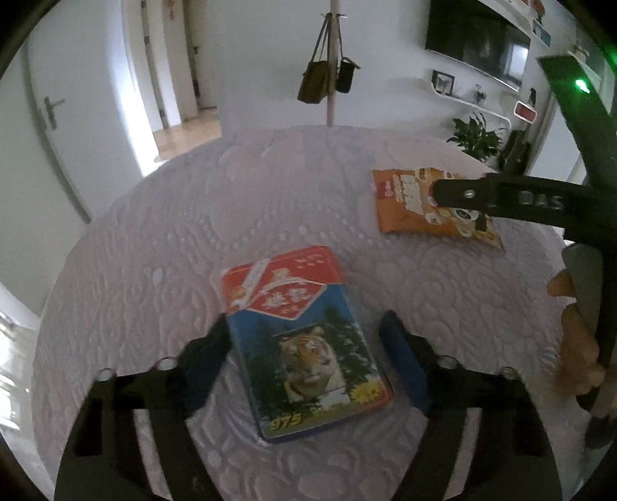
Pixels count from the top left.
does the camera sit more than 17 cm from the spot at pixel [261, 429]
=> no
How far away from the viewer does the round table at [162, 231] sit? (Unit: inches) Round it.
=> 6 in from the camera.
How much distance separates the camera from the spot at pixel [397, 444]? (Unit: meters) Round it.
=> Somewhere near 0.08 m.
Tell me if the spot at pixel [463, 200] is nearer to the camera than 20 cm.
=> yes
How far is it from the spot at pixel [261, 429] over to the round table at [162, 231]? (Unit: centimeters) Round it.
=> I get 15 cm.
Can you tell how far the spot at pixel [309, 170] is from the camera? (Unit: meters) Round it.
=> Depth: 0.20 m.
